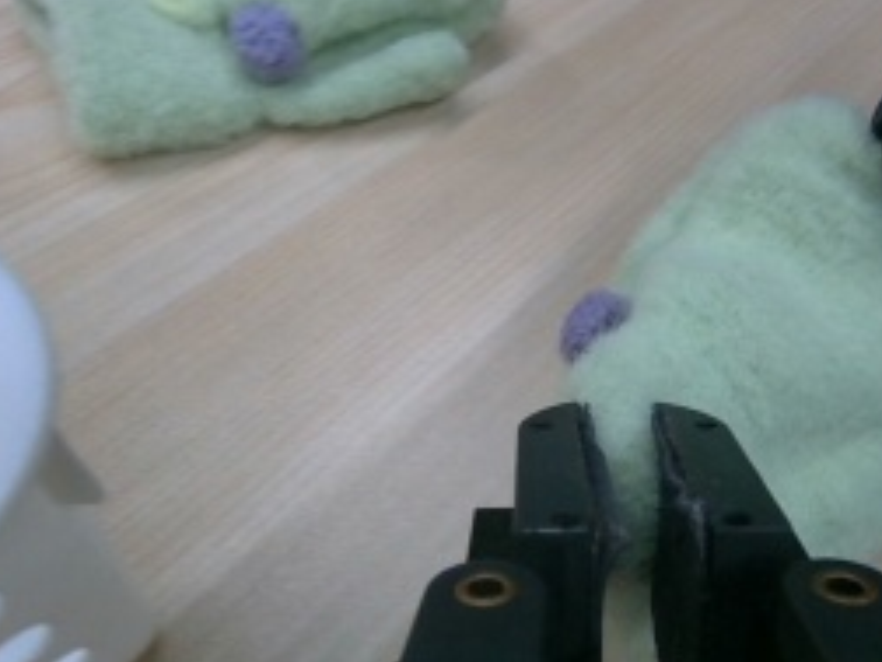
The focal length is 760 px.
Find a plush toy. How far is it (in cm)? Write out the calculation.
Location: (187, 68)
Edges: (57, 75), (463, 75)
Apparent size = 463 - 57 = 406 px
Physical size: about 9.0 cm
Depth = focal length * physical size / apparent size = 760 * 9.0 / 406 = 16.8 cm
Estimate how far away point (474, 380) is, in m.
0.162
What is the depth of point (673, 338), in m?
0.128
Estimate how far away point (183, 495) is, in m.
0.137
